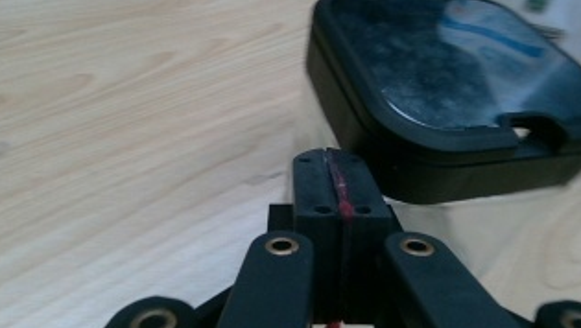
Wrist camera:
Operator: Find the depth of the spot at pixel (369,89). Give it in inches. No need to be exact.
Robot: ~4 in.
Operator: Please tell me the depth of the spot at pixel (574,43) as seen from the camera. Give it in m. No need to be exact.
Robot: ~0.23 m.
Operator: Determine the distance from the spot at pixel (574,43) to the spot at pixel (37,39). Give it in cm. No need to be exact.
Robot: ~32 cm.
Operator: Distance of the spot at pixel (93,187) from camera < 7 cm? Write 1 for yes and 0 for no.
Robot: 0
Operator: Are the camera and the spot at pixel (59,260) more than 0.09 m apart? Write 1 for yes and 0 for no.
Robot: 1
